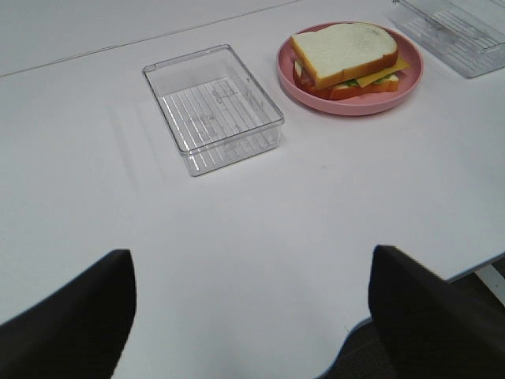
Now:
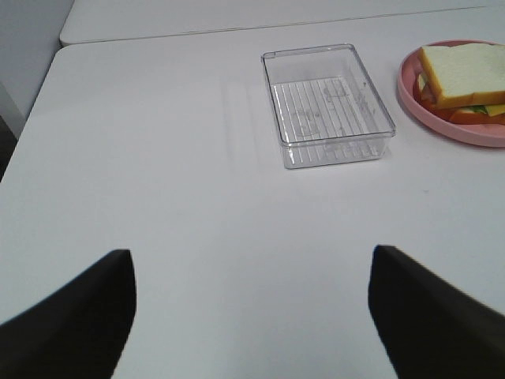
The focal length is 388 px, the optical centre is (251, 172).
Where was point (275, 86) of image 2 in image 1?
[164, 97]
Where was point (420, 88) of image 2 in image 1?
[299, 74]
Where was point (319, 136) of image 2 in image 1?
[218, 137]
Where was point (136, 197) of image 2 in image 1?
[37, 245]
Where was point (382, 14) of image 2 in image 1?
[251, 11]
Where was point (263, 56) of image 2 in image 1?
[143, 70]
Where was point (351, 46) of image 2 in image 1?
[228, 46]
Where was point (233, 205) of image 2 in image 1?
[146, 226]
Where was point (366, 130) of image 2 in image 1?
[259, 122]
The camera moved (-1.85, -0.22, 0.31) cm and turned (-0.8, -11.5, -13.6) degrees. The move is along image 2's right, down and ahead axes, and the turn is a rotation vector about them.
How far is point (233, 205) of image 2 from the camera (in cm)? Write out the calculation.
Same point in image 1: (146, 226)
Lens distortion: small
With the camera's turn undone = (146, 226) rotated by (0.8, 11.5, 13.6) degrees = (217, 202)
Shift in x = 217 - 233 = -16 px
Pixels from centre = 217 - 251 = -34 px
Depth = (focal length * move right - pixels from centre * move ahead) / shift = (388 * (-1.85) - (-34) * 0.31) / (-16) = (-717.8 - (-10.54)) / (-16) = -707.26 / (-16) = 44.2 cm
